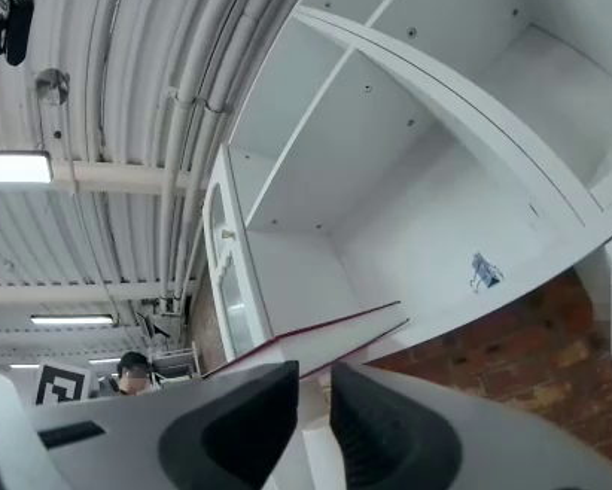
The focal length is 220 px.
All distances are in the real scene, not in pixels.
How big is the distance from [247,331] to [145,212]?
2.173m

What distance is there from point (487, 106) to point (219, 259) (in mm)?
622

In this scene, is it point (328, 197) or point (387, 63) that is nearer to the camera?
point (387, 63)

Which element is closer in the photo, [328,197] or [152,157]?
[328,197]

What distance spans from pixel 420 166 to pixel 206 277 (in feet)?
7.705

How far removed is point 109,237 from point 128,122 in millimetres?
1386

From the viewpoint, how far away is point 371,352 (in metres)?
0.208

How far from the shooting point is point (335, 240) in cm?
60.3

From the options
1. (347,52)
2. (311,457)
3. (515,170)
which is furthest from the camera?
(311,457)

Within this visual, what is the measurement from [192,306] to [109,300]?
122.7 cm

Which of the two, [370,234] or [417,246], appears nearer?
[417,246]

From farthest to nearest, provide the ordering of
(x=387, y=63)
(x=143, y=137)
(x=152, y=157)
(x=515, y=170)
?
1. (x=152, y=157)
2. (x=143, y=137)
3. (x=387, y=63)
4. (x=515, y=170)

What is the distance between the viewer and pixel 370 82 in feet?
0.926

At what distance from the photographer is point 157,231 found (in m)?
2.222

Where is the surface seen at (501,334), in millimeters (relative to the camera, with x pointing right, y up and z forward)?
(365, -166, 320)

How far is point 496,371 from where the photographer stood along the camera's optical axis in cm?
31.5

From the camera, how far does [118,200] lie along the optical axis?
1.732 meters

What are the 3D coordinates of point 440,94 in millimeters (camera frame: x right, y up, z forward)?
(115, 132, 157)

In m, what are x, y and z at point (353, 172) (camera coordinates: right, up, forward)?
(0.097, 0.150, 0.442)

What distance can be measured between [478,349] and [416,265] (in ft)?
0.709

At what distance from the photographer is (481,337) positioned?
35.0 centimetres

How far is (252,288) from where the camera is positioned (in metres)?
0.411

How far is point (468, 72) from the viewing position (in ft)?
0.936
